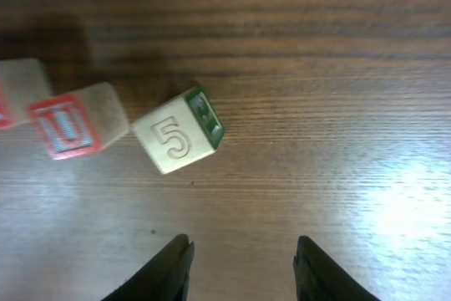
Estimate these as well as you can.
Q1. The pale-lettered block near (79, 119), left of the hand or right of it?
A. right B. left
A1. B. left

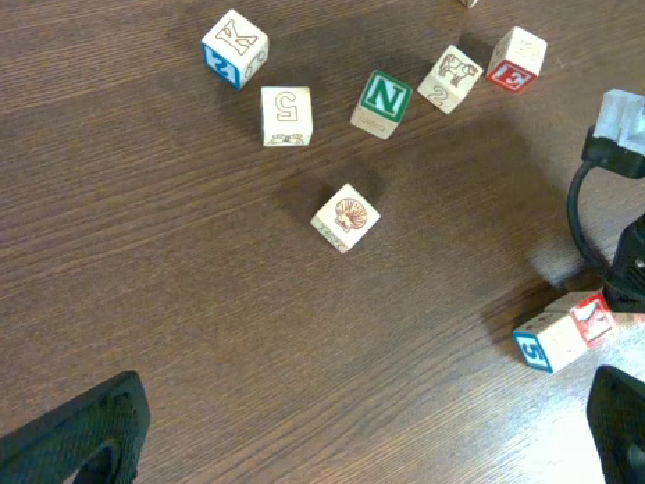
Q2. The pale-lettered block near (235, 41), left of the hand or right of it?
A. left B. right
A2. A. left

